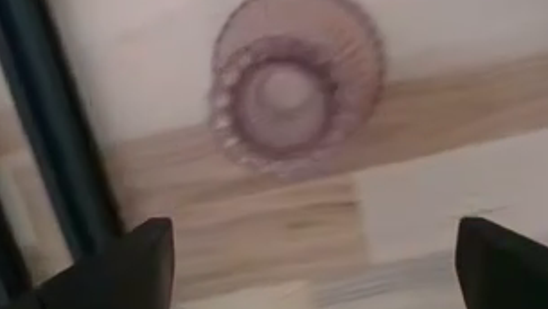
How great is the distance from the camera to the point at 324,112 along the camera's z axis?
0.23 metres

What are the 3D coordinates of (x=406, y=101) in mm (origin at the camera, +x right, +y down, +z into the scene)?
(53, -21, 233)

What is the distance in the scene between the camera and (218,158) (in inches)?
9.44

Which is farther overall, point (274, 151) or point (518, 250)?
point (274, 151)

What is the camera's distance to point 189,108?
0.774ft

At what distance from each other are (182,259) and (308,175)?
2.56 inches

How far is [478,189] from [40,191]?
0.616ft

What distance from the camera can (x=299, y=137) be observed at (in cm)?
23.7

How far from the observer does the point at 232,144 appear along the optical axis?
0.24m

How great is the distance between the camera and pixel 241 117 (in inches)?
9.30

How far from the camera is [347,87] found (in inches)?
9.15

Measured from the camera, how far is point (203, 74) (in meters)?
0.23

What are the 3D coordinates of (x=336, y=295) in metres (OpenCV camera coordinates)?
(0.027, 0.061, 0.251)

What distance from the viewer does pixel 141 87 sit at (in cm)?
23.5

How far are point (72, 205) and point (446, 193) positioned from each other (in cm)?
15.5

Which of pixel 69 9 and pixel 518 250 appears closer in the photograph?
pixel 518 250

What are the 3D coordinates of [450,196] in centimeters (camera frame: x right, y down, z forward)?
(7.3, 1.7, 24.1)

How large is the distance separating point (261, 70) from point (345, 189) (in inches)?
2.35

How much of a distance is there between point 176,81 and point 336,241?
0.09 metres

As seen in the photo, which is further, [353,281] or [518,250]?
[353,281]

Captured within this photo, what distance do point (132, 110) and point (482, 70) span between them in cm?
14.1
